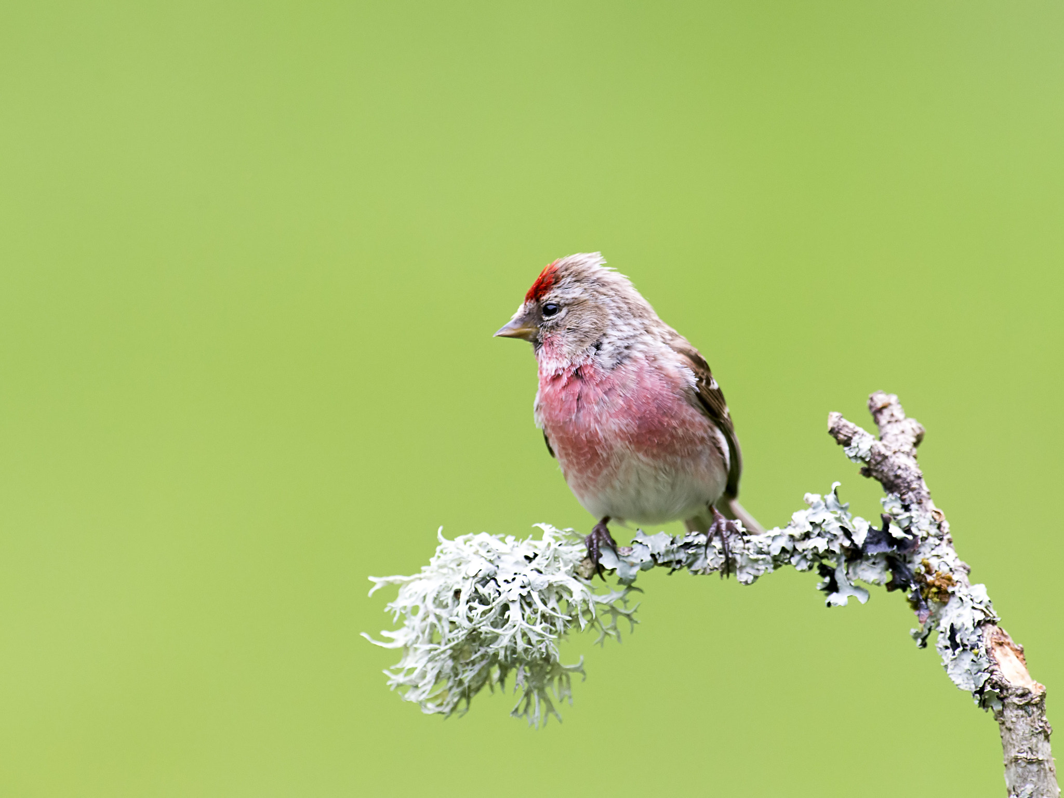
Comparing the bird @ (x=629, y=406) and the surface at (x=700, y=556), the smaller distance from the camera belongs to the surface at (x=700, y=556).
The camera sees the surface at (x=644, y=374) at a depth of 37.8 centimeters.
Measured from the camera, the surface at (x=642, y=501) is 38.2 centimeters away.
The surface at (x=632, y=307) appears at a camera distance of 39.2 centimeters.
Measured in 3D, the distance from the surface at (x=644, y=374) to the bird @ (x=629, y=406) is 1.1 centimeters.
